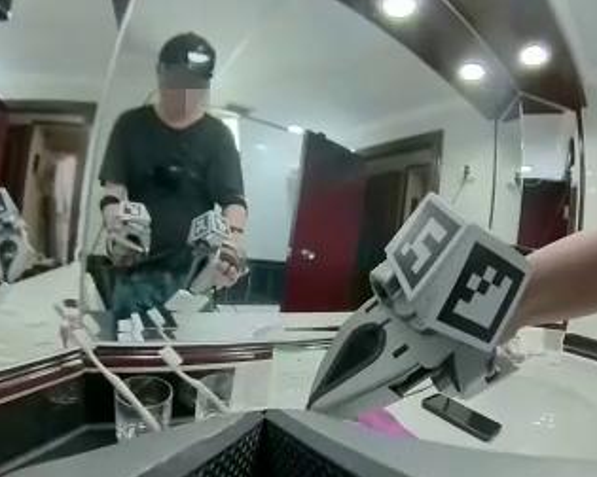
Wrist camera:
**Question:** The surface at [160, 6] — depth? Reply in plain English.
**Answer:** Around 3.5 feet.

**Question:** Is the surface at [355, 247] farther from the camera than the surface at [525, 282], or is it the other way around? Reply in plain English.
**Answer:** The surface at [355, 247] is further.

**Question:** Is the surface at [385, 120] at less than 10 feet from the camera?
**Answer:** Yes.

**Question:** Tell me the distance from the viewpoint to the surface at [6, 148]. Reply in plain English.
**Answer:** It's roughly 4.9 feet from the lens.

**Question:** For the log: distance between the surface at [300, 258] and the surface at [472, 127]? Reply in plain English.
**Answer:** About 4.4 feet apart.

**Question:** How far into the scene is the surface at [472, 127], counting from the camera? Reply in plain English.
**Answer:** 5.2 feet from the camera.

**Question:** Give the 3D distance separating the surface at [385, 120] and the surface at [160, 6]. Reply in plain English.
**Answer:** 5.5 feet

